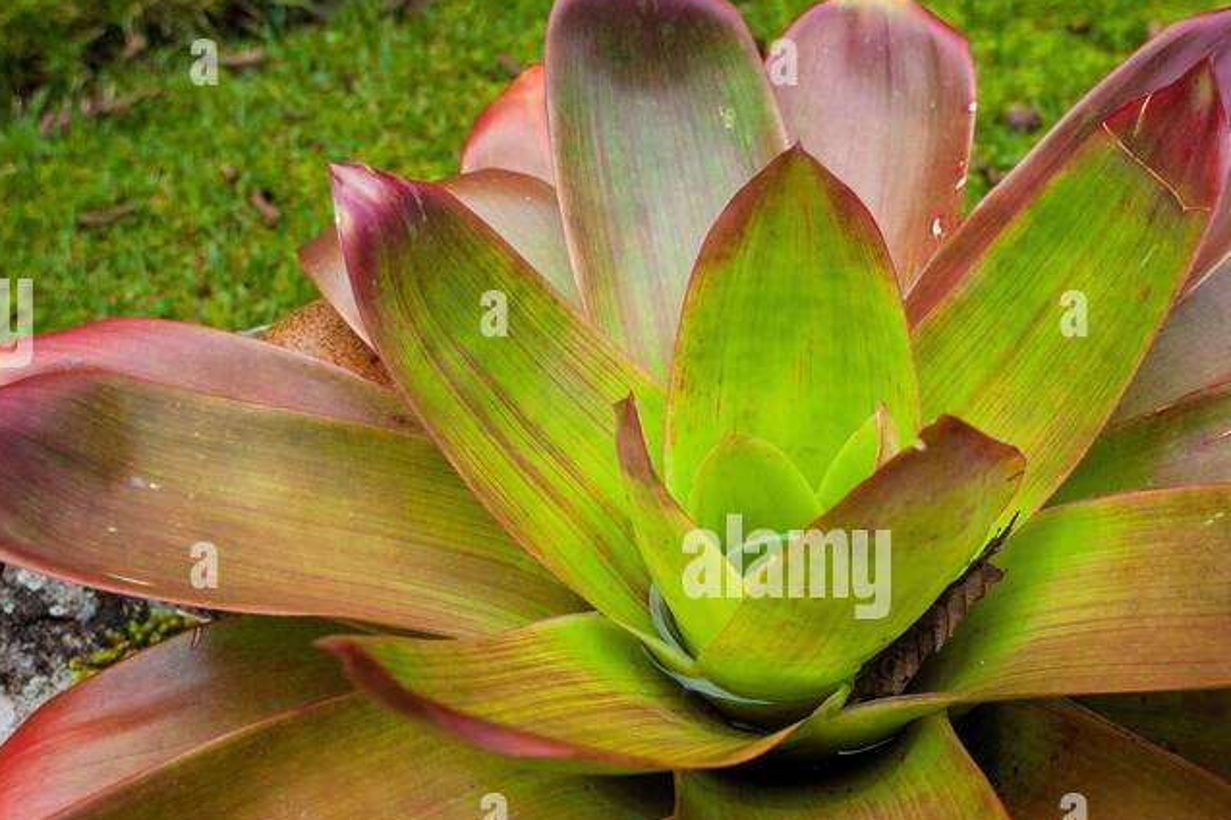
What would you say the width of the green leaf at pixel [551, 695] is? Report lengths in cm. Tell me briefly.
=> The real width of the green leaf at pixel [551, 695] is roughly 5 centimeters.
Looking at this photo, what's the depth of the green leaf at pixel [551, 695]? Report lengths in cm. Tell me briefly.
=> The camera sees the green leaf at pixel [551, 695] at a depth of 64 centimeters.
